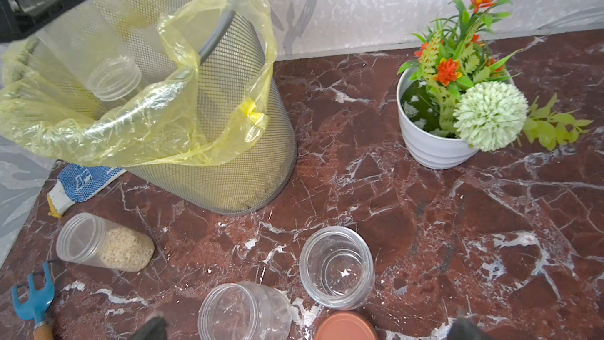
Width-wise, the slim jar @ x=338, y=273 comes in at 3.2 inches.
